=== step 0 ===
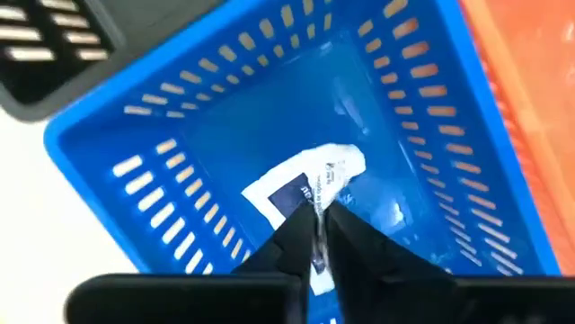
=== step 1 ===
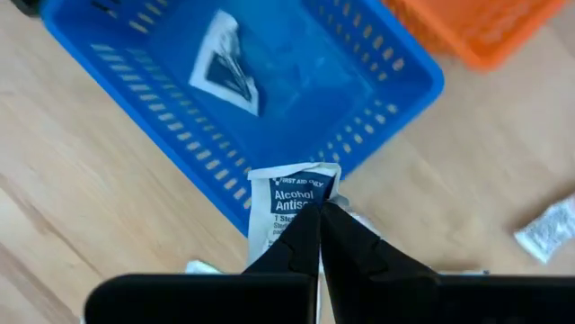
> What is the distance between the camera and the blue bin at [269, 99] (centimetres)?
18.2
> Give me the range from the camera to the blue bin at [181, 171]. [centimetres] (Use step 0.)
12.3
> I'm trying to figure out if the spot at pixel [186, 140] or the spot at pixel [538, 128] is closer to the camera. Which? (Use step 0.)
spot at pixel [538, 128]
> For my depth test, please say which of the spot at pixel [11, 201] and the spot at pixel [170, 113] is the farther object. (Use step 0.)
spot at pixel [11, 201]
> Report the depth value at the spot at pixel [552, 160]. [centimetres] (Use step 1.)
16.9
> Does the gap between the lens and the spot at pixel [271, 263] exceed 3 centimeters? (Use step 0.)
yep
